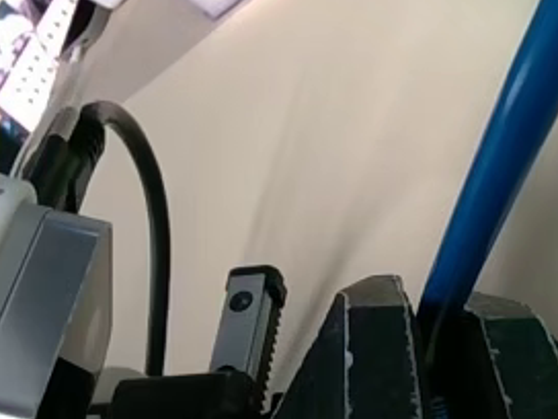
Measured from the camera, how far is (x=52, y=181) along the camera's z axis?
16.6 centimetres

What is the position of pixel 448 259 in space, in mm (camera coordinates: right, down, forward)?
(20, 6, 94)

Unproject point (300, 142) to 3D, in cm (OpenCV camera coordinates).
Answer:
(0.9, -2.6, 32.8)

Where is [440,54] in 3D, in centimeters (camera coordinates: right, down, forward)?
(5.4, -5.2, 27.3)

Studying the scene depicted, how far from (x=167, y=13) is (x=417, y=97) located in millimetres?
314

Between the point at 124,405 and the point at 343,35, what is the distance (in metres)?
0.221

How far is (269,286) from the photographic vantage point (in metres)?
0.182

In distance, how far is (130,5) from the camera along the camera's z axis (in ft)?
2.064

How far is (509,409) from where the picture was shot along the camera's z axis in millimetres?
72

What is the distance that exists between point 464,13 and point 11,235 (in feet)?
0.623

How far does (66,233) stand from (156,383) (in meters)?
0.044

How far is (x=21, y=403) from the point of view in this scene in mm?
109

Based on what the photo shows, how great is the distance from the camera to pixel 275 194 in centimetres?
32.8

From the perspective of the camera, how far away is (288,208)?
313 mm

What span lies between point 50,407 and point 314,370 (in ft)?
0.148

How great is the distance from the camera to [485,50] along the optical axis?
253 millimetres

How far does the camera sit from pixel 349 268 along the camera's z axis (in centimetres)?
26.3
